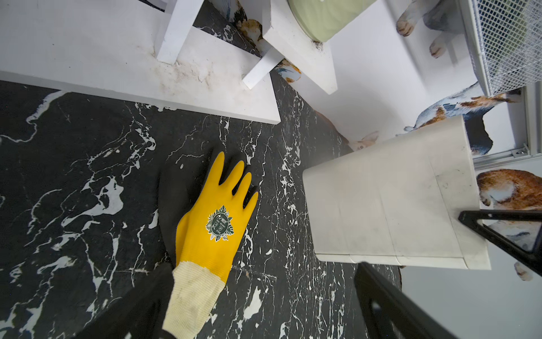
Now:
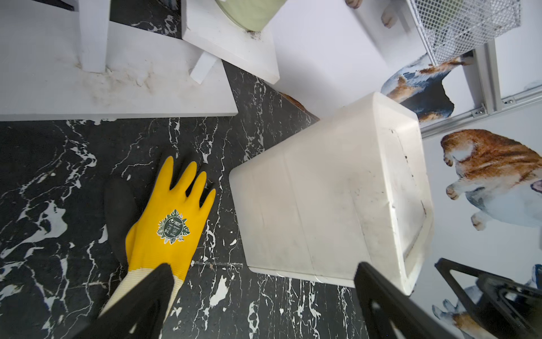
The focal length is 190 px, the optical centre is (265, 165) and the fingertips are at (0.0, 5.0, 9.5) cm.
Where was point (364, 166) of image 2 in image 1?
[453, 166]
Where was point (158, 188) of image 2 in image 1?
[210, 180]
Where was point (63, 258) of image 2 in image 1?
[115, 238]
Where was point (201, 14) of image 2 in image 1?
[280, 17]
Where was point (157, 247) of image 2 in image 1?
[204, 242]
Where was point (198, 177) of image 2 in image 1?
[244, 177]
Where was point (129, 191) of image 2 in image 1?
[182, 179]
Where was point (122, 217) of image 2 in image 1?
[174, 205]
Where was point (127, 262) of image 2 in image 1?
[176, 253]
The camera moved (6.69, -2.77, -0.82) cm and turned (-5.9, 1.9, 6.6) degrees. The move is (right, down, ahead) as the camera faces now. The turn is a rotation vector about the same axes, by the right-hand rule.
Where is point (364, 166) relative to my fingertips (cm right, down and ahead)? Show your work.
In image 1: (453, 166)
Lens distortion: small
Corrected for the turn = (453, 166) rotated by (5.9, -1.9, -6.6) degrees = (441, 126)
Shift in x = 441 - 364 = 77 px
Pixels from centre = 441 - 265 = 176 px
Depth = (focal length × move right - pixels from centre × move ahead) / shift = (190 × 6.69 - 176 × (-0.82)) / 77 = (1271.1 - (-144.32)) / 77 = 1415.42 / 77 = 18.4 cm
Right of the camera = (x - centre x) × depth / focal length = (364 - 265) × 18.4 / 190 = 9.6 cm
Down from the camera = (y - centre y) × depth / focal length = (166 - 165) × 18.4 / 190 = 0.1 cm
From the fingertips = (right, down, depth) - fingertips = (9.6, 0.1, 18.4) - (0.0, 5.0, 9.5) = (9.6, -4.9, 8.9) cm
Is that point where the fingertips would close? no
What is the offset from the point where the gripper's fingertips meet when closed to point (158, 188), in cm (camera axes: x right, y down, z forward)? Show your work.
In image 1: (210, 180)
Lens distortion: small
Corrected for the turn = (210, 180) rotated by (5.9, -1.9, -6.6) degrees = (204, 167)
Shift in x = 204 - 158 = 46 px
Pixels from centre = 204 - 265 = -61 px
Depth = (focal length × move right - pixels from centre × move ahead) / shift = (190 × 6.69 - (-61) × (-0.82)) / 46 = (1271.1 - 50.02) / 46 = 1221.08 / 46 = 26.5 cm
Right of the camera ≈ -14.9 cm
Down from the camera ≈ 2.9 cm
From the fingertips = (right, down, depth) - fingertips = (-14.9, 2.9, 26.5) - (0.0, 5.0, 9.5) = (-14.9, -2.1, 17.0) cm
Is that point where the fingertips would close? no
